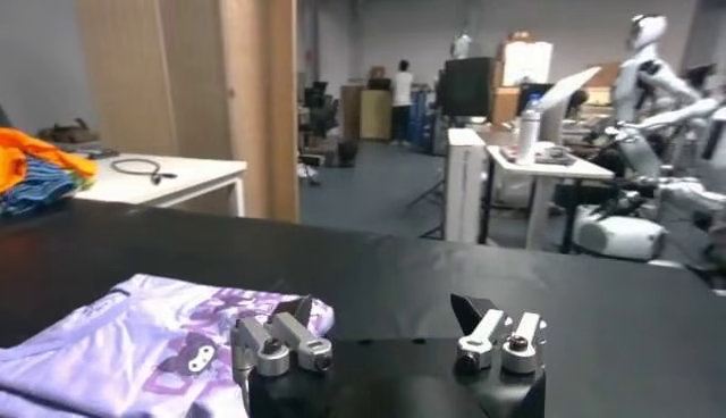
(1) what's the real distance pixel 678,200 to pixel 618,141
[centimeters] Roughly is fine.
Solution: about 112 cm
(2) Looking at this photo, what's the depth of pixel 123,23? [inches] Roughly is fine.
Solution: about 84 in
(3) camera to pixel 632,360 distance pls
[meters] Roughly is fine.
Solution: about 0.39 m
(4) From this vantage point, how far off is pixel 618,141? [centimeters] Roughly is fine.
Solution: about 229 cm
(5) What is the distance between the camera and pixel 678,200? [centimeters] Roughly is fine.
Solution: about 134 cm
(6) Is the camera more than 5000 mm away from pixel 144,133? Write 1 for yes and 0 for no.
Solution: 0
